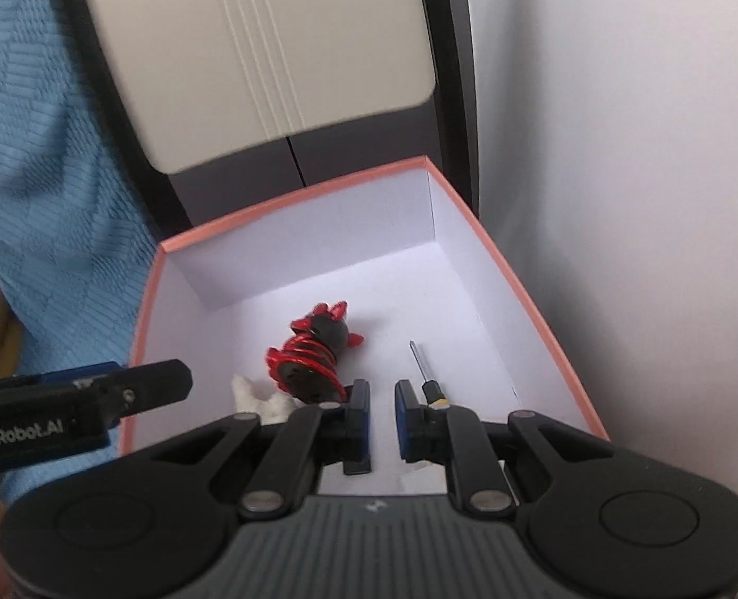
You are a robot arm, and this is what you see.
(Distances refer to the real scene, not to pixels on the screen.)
Prompt: Please give distance of pixel <321, 233> from pixel <396, 299>.
Response: 11.0 cm

Prompt: Less than 14 cm between the lens and pixel <520, 381>? True or false?
Response: false

Prompt: how far away is pixel <207, 498> from pixel <364, 290>
Response: 38.4 cm

Prompt: What is the distance between the camera and pixel <207, 498>?
Response: 5.3 cm

Prompt: Is pixel <529, 447> nearer to the point the photo was taken from than pixel <321, 233>? True or false?
Response: true

